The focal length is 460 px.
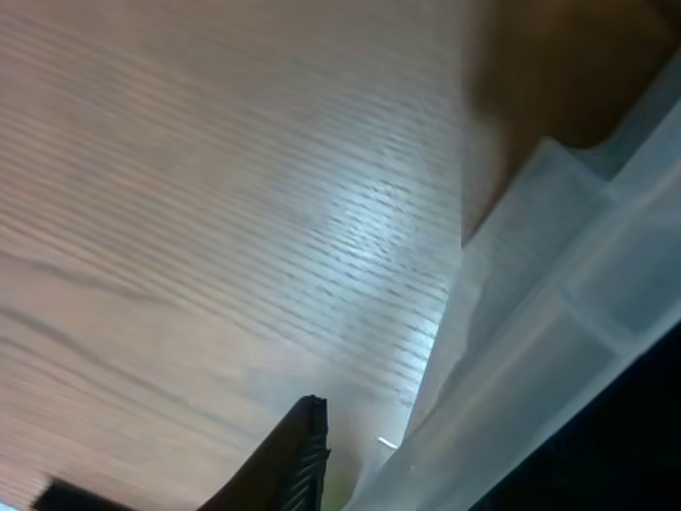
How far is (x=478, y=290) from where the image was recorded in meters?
0.20

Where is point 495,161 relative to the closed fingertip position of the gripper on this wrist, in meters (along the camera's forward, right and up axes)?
(0.075, 0.053, 0.070)

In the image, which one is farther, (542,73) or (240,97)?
(240,97)

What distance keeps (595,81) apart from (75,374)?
31.3 centimetres

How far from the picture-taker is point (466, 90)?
0.16 metres

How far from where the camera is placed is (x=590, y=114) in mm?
155

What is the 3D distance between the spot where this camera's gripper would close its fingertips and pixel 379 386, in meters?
0.14

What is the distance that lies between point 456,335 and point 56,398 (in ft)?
0.85

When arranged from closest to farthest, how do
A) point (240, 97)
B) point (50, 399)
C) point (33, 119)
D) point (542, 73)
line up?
point (542, 73)
point (240, 97)
point (33, 119)
point (50, 399)

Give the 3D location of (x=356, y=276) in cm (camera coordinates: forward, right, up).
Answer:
(20.8, 0.8, -0.9)

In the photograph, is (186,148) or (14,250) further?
(14,250)

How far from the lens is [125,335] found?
0.26 metres

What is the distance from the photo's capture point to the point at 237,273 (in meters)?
0.22

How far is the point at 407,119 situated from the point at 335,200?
4.5 cm

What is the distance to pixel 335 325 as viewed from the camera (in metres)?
0.22

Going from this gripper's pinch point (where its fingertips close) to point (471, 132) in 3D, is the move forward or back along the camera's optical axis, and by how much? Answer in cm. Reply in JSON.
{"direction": "forward", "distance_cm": 7.3}

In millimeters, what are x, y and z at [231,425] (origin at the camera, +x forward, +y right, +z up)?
(275, -63, -100)

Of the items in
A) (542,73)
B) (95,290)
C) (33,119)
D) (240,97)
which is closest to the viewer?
(542,73)

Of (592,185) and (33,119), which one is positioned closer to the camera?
(592,185)

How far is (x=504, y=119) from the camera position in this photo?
0.535ft

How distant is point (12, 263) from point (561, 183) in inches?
10.95

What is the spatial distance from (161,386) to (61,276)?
0.267 ft

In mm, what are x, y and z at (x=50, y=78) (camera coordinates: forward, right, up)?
(204, -123, 75)

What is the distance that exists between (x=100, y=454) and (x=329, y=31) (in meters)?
0.31

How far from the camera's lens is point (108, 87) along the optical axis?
0.20m

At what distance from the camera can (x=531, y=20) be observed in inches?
5.81

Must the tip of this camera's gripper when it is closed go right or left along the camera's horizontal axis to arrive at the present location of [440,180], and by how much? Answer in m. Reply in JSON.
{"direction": "right", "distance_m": 0.034}
